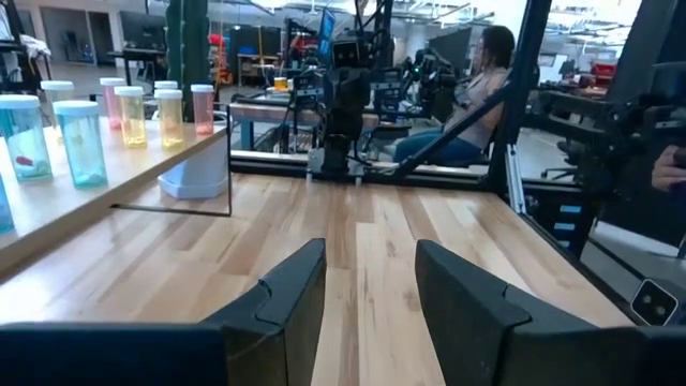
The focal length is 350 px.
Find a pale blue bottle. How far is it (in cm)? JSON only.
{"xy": [75, 112], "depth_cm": 24.4}
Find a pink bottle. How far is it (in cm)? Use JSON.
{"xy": [204, 90], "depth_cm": 43.8}
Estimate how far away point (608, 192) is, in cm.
77.6
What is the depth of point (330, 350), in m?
0.321
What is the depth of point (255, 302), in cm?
6.5
